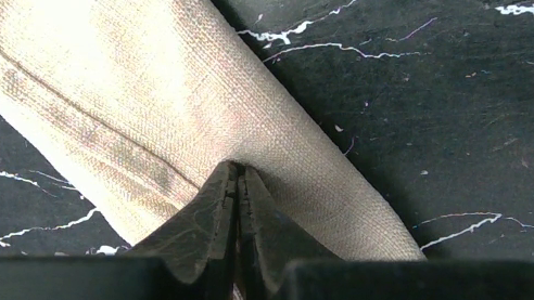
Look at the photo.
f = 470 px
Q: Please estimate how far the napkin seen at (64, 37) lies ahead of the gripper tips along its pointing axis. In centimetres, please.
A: Roughly 2.4 cm.
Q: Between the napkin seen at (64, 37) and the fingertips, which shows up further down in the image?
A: The fingertips.
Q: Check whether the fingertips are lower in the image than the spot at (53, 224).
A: No.
